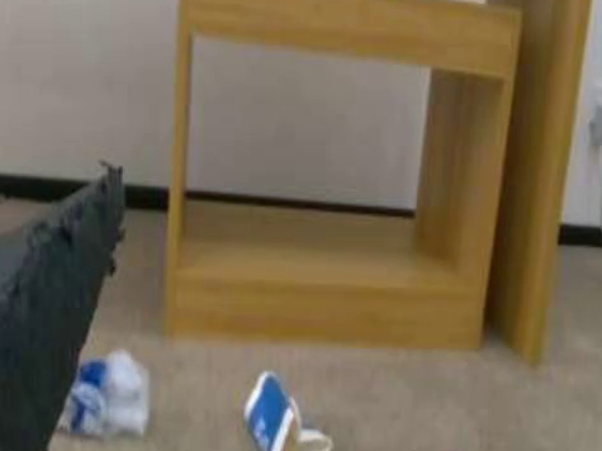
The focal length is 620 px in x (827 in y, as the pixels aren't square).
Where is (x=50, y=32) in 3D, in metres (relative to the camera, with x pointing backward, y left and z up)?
(-1.506, 0.614, 0.356)

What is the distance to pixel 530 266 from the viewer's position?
1.099 metres

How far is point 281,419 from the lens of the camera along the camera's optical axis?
798 millimetres

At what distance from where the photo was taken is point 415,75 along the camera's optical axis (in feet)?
5.396

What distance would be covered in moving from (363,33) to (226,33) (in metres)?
0.225

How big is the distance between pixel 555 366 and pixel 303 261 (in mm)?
493

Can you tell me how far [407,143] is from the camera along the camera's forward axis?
1.673 metres

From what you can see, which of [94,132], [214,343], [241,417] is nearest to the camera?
[241,417]

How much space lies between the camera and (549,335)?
1235 millimetres

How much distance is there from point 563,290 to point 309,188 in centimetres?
67.3

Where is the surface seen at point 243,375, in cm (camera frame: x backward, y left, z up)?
(-97.5, 8.9, -17.7)

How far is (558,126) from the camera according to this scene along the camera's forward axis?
3.398ft

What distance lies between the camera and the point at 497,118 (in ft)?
3.471

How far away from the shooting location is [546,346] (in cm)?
118.8

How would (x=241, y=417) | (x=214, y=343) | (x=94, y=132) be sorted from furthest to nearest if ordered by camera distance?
(x=94, y=132), (x=214, y=343), (x=241, y=417)

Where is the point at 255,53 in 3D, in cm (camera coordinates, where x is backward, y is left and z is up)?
(-158.4, 11.7, 33.6)

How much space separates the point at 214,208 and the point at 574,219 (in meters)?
1.099

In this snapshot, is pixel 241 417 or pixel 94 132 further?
pixel 94 132

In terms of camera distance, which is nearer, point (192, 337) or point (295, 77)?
point (192, 337)

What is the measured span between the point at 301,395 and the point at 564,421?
42.5 centimetres

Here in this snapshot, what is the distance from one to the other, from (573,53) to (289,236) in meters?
0.593

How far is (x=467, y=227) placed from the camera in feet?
3.786
